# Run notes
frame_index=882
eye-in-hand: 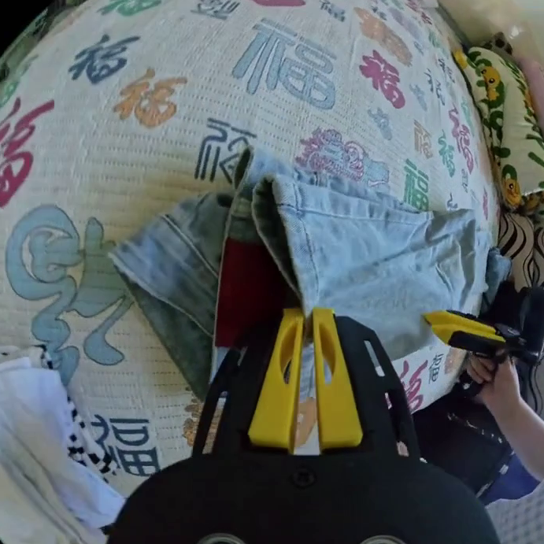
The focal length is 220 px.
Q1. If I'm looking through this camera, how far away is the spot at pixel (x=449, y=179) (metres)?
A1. 0.435 meters

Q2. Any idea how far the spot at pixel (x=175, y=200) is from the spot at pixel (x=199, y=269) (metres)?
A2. 0.086 meters

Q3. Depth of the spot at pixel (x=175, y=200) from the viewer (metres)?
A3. 0.216 meters

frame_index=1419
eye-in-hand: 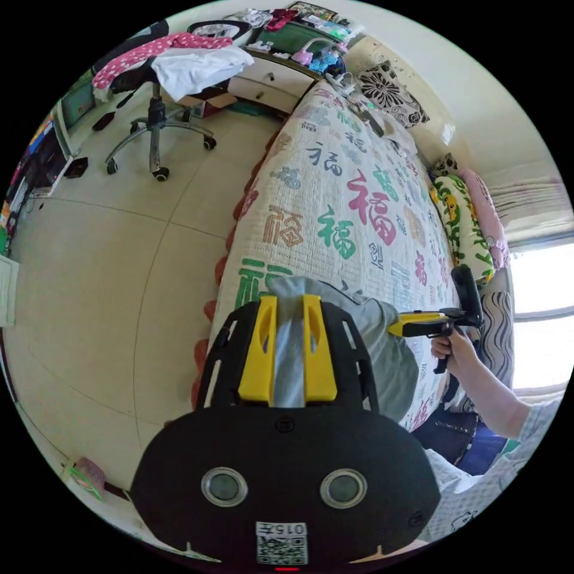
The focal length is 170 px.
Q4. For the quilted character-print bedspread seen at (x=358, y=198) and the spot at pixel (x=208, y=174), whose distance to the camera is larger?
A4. the spot at pixel (x=208, y=174)

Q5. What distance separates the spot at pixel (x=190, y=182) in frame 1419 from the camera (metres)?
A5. 0.704 meters

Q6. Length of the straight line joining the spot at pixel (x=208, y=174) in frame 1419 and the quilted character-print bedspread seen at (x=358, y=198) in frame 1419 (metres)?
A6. 0.833 meters

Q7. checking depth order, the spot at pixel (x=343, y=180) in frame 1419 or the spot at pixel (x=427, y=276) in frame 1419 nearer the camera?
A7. the spot at pixel (x=343, y=180) in frame 1419

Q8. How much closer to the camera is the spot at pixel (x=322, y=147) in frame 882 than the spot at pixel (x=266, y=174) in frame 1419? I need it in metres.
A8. 0.082 meters

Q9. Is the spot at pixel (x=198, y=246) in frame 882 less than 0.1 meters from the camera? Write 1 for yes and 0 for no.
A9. 0

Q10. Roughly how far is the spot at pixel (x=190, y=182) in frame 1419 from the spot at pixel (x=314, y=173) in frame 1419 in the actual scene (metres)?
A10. 0.746 meters

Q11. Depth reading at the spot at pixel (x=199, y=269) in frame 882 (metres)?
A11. 0.186 meters

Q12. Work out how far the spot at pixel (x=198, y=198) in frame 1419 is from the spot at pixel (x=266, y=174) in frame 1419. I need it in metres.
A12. 0.589 meters

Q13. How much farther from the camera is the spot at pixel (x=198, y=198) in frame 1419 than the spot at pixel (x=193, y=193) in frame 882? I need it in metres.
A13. 0.501 meters

